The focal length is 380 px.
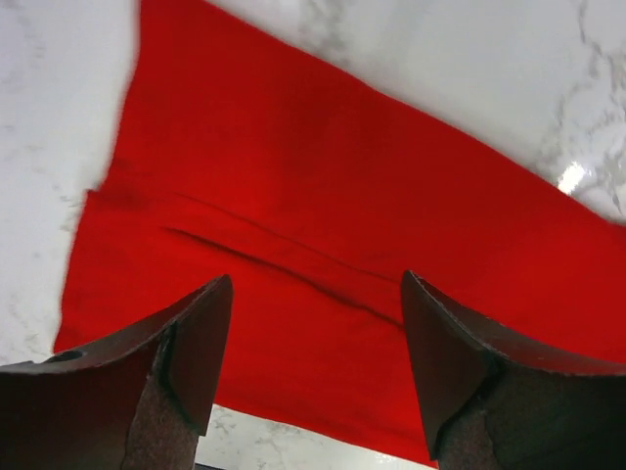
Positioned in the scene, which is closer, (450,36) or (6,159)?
(450,36)

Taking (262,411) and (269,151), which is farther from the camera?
(262,411)

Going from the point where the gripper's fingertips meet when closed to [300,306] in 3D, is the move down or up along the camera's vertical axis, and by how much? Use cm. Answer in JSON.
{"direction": "down", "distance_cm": 2.6}

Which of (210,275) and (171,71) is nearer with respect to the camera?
(171,71)

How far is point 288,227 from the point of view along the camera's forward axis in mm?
218

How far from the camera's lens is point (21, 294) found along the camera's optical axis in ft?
0.804

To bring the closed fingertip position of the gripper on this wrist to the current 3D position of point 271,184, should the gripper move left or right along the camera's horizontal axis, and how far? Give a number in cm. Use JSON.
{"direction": "left", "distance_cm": 2.3}

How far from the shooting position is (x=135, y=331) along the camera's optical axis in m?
0.092

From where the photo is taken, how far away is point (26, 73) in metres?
0.184

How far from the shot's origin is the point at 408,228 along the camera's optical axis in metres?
0.216

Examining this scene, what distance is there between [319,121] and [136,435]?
0.509ft

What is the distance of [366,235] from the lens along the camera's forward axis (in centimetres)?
21.9

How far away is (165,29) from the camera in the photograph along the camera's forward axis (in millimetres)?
173

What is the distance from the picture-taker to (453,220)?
0.212 meters

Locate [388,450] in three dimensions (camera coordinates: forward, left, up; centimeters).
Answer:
(30.8, -5.7, -17.3)

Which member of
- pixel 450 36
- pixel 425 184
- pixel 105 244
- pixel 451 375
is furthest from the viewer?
pixel 105 244

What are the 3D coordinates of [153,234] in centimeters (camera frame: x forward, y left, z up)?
(22.0, 9.5, 0.1)

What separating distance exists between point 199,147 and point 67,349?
17.9 centimetres

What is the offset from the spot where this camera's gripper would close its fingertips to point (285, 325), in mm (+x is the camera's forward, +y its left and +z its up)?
(101, 20, -39)

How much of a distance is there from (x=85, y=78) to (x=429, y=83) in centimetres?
16.7

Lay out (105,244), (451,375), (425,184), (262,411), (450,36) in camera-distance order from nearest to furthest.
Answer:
1. (451,375)
2. (450,36)
3. (425,184)
4. (105,244)
5. (262,411)

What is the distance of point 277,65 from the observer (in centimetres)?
17.8

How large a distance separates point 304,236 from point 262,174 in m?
0.043

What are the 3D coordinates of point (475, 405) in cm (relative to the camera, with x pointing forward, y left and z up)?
(7.9, -3.3, -3.5)

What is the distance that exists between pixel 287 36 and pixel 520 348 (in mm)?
160

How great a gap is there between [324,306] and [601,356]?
0.623ft

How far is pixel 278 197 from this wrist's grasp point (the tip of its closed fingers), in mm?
75
